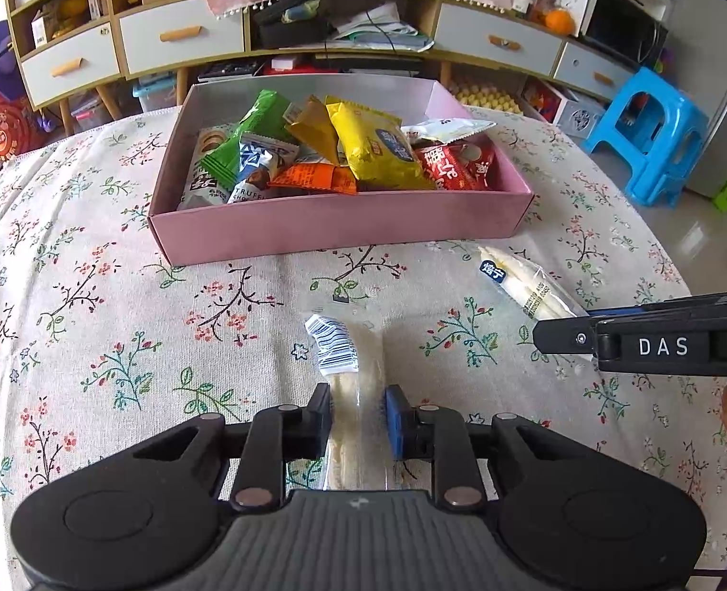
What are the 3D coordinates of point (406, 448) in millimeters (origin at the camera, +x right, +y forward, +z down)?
(12, 93, 43)

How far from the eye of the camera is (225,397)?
160 millimetres

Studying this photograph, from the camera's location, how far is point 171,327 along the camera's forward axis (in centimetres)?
17.7

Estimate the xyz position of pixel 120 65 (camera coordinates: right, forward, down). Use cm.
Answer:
(-69.1, 67.9, -67.4)

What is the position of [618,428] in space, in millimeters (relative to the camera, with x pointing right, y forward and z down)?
(165, 173, 83)

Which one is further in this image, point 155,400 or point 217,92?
point 217,92

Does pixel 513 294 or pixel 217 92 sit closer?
pixel 513 294

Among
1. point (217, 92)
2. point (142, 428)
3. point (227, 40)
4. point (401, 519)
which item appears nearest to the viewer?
point (401, 519)

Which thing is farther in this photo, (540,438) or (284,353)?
(284,353)

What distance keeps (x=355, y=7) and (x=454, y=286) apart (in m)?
1.030

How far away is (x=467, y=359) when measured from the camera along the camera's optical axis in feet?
0.629

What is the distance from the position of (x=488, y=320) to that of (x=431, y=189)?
0.089 meters

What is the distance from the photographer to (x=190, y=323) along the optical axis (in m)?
0.180

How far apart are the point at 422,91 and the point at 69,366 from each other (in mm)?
388

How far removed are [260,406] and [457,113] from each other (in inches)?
11.69

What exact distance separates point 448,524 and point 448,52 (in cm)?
116.2

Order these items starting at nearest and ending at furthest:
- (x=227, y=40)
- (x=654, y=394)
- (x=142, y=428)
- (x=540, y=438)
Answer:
1. (x=540, y=438)
2. (x=142, y=428)
3. (x=654, y=394)
4. (x=227, y=40)

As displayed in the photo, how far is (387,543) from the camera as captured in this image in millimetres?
48

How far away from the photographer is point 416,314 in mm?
205

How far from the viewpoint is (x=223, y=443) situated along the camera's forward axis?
0.275 ft

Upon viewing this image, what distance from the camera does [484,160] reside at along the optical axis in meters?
0.245

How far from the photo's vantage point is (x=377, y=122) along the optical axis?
8.79 inches

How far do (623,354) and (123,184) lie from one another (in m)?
0.347
